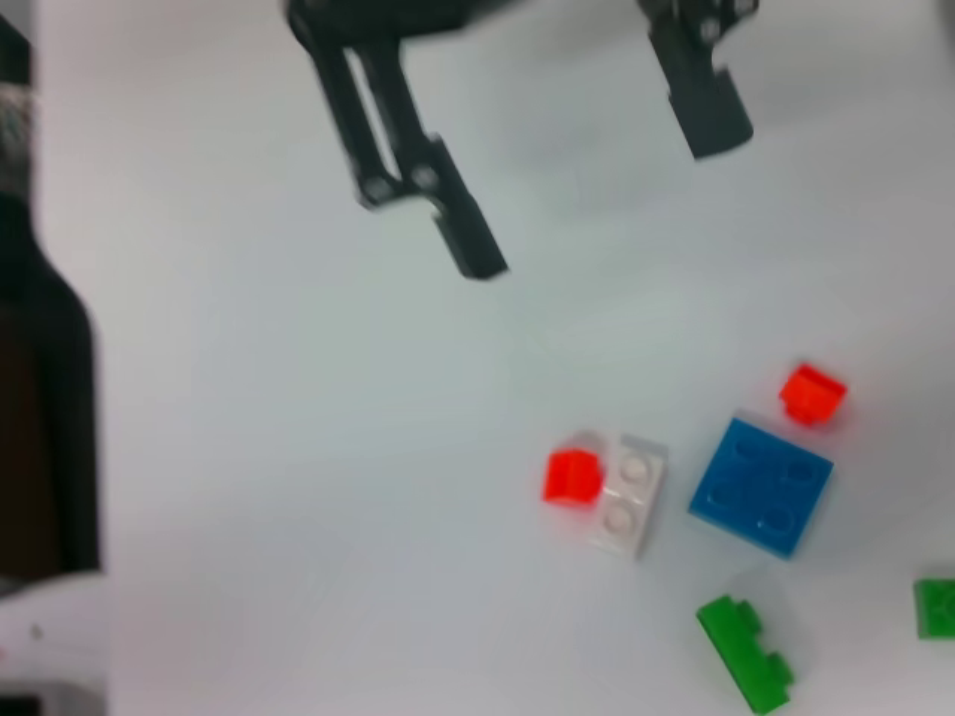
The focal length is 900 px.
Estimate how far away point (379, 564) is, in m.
0.290
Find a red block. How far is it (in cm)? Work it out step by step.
Pixel: (570, 478)
Opposite edges: (545, 477), (603, 477)
Apparent span = 603 - 545 = 58 px
Actual span ~ 1.8 cm
Depth = focal length * actual span / apparent span = 900 * 1.8 / 58 = 27.9 cm
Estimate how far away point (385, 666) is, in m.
0.279
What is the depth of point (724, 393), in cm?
28.9
